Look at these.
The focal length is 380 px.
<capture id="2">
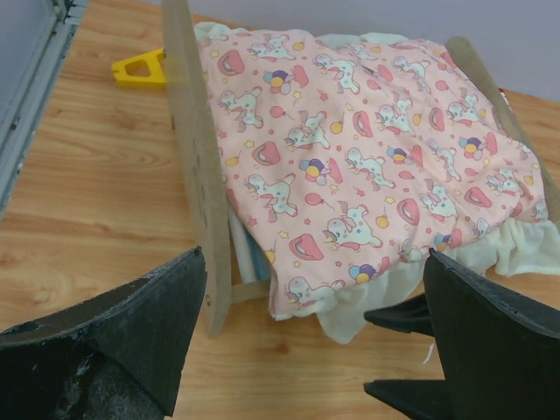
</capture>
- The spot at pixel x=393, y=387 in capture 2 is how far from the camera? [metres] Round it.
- 0.32 meters
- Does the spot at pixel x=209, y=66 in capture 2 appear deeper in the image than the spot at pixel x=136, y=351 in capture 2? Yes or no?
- Yes
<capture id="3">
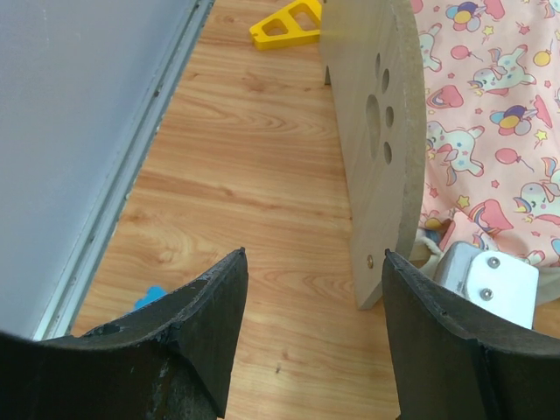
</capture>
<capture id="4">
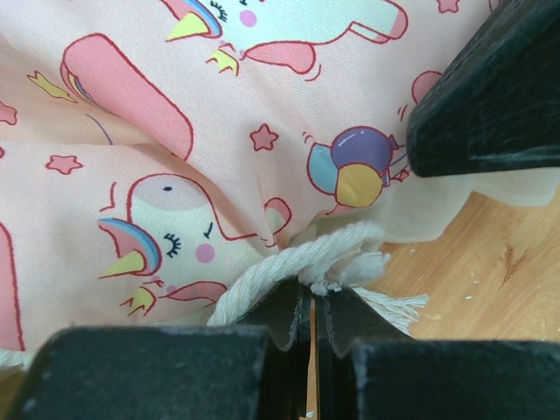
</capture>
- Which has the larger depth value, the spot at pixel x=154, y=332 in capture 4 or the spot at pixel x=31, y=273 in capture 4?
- The spot at pixel x=31, y=273 in capture 4
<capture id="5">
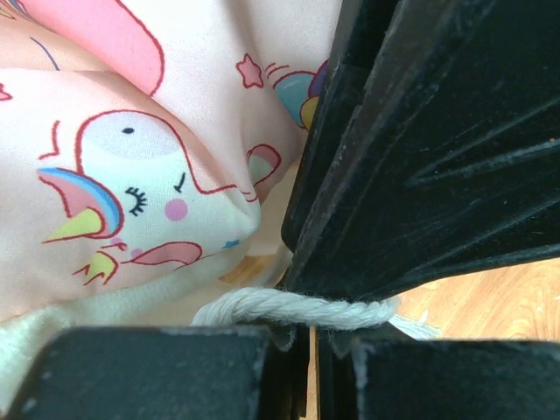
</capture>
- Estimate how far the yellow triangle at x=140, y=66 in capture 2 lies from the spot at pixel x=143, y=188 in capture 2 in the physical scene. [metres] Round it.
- 0.21 meters
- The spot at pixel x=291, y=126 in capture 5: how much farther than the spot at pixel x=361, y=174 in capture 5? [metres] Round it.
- 0.04 meters
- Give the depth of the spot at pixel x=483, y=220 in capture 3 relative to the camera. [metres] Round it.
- 0.28 meters
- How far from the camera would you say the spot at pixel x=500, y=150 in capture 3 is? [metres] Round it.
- 0.29 meters
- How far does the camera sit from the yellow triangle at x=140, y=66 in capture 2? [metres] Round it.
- 0.62 meters
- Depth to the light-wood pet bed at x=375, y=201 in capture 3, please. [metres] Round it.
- 0.29 meters
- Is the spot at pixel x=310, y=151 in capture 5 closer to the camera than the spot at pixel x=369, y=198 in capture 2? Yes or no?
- Yes
